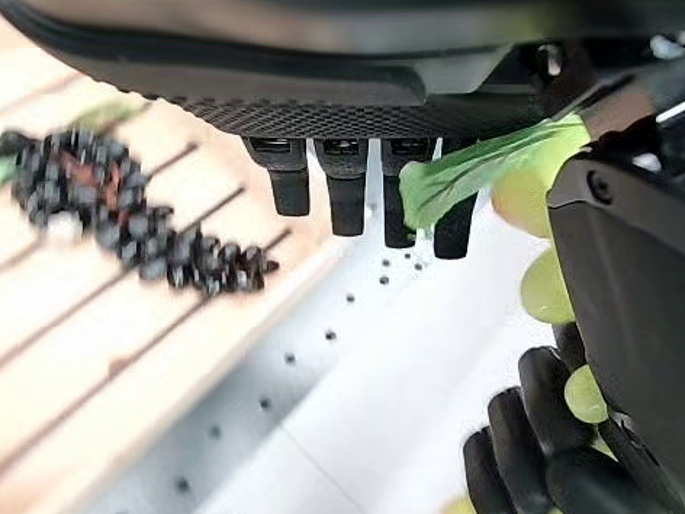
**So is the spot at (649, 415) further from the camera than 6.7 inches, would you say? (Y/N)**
N

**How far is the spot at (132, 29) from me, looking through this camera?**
2.7 inches

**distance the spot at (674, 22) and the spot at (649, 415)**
2.9 inches

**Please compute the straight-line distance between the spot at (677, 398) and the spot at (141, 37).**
4.4 inches

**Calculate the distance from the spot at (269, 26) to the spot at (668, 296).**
3.0 inches

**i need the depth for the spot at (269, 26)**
2.6 inches

